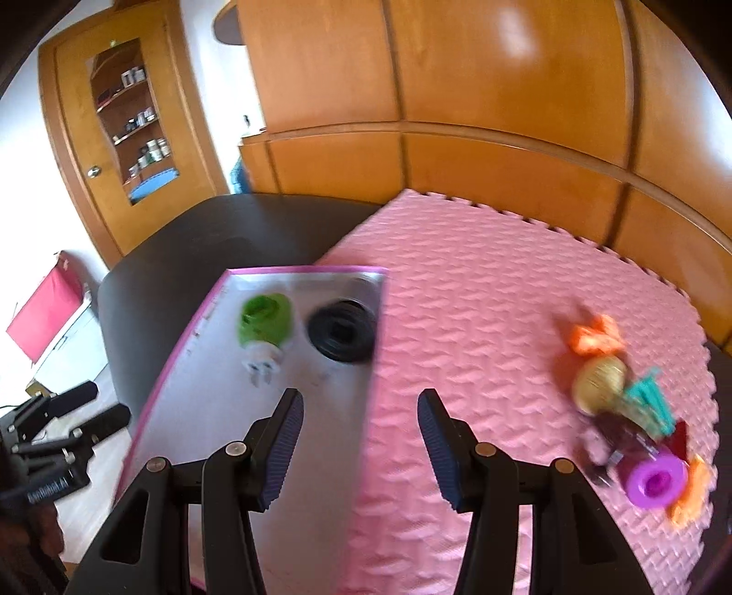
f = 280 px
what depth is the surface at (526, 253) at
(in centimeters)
31.9 centimeters from the camera.

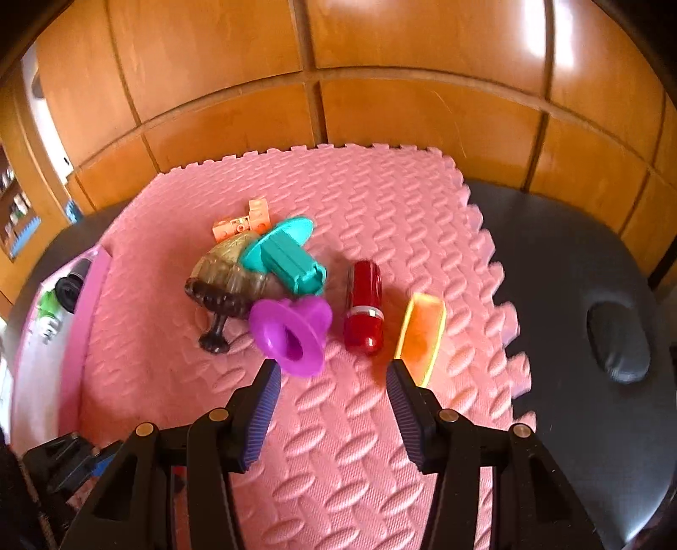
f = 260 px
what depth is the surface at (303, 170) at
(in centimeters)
33.8 centimeters from the camera.

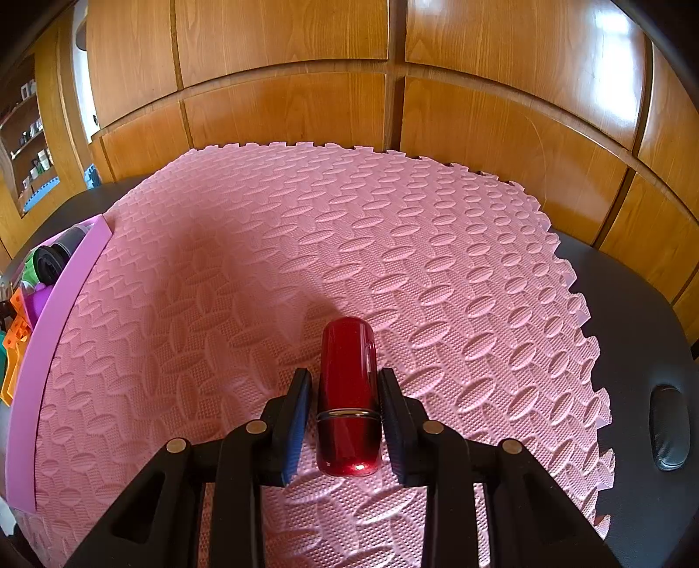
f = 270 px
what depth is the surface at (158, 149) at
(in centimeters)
41.5 centimeters from the camera.

